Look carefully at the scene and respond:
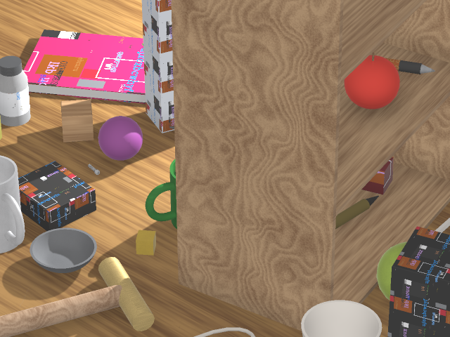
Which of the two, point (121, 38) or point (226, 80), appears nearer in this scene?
point (226, 80)

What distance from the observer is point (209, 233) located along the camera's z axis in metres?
2.108

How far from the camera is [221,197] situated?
2.069m

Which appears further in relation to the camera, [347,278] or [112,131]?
[112,131]

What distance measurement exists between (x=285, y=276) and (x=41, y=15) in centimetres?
77.1

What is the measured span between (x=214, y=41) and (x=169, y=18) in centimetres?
39.4

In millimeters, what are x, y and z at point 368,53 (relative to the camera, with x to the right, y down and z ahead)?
(149, -120, 1944)

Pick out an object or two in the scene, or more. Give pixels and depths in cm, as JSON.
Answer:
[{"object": "bottle", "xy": [13, 93], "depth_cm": 242.2}, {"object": "hammer", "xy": [86, 305], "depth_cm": 211.6}]

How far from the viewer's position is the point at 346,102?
2173 millimetres

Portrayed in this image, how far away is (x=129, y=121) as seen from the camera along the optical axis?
7.749ft

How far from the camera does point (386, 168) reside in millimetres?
2295

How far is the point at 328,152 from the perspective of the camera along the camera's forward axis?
195.1 cm

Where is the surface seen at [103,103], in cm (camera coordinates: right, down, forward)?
(-16.3, -8.7, 249.5)

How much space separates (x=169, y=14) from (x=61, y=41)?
302 millimetres

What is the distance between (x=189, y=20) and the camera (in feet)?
6.433

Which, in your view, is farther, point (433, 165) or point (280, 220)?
point (433, 165)

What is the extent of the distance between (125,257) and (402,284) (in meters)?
0.435

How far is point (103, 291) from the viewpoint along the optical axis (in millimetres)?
2128
